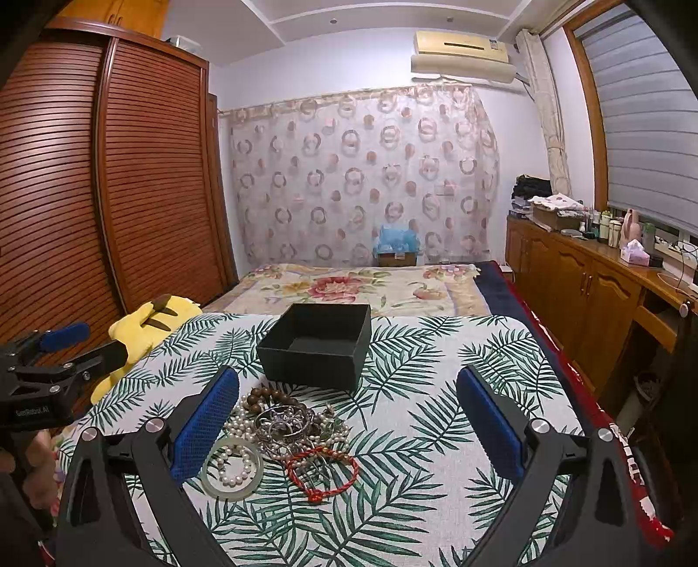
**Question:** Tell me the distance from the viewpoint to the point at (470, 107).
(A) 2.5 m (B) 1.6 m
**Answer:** (B) 1.6 m

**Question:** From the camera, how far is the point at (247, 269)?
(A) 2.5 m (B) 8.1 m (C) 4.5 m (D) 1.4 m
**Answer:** (A) 2.5 m

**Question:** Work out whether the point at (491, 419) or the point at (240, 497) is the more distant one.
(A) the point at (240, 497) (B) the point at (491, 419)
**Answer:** (A) the point at (240, 497)

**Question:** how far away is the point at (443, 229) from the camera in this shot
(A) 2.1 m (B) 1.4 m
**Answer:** (A) 2.1 m

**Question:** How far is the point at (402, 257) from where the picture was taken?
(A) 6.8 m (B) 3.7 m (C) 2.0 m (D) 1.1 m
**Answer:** (C) 2.0 m

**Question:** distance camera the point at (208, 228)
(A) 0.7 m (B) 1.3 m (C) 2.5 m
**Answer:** (B) 1.3 m

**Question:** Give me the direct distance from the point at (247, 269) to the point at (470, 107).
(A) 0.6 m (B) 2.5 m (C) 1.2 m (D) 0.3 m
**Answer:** (B) 2.5 m

